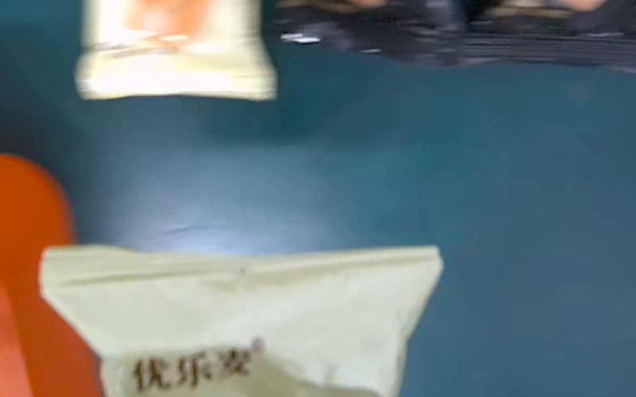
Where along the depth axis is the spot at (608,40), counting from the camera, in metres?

0.168 metres.

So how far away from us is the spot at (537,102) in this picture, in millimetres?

189 millimetres.

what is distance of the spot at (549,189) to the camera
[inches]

7.9 inches.

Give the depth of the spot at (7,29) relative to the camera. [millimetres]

153 millimetres.

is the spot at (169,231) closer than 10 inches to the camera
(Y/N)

Y.

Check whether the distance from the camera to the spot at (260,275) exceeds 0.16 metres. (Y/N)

N.

